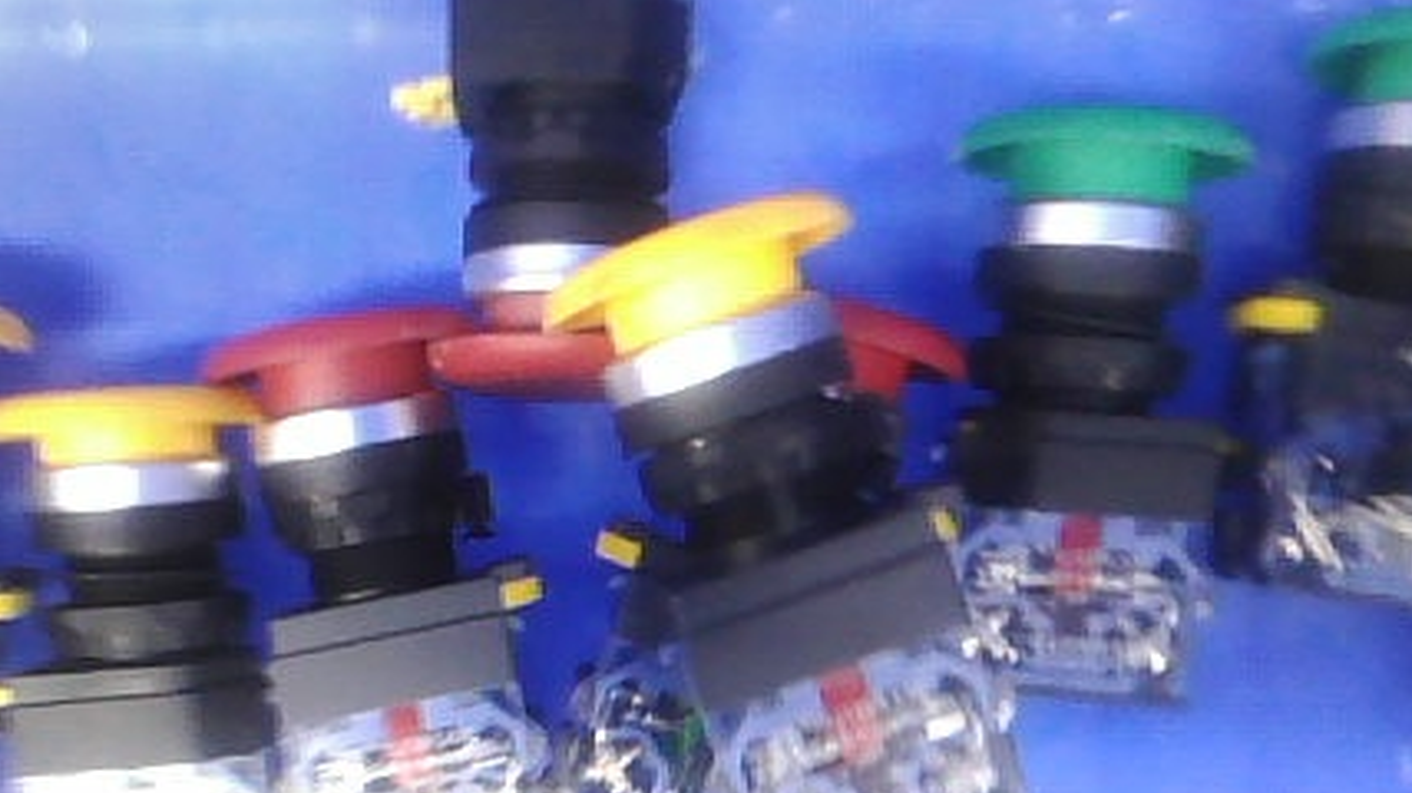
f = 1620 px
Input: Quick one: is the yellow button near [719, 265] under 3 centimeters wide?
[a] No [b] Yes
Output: b
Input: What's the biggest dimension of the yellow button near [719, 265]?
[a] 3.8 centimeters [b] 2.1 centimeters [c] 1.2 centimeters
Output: a
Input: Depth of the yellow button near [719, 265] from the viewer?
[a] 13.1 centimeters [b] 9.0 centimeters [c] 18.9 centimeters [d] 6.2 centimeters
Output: c
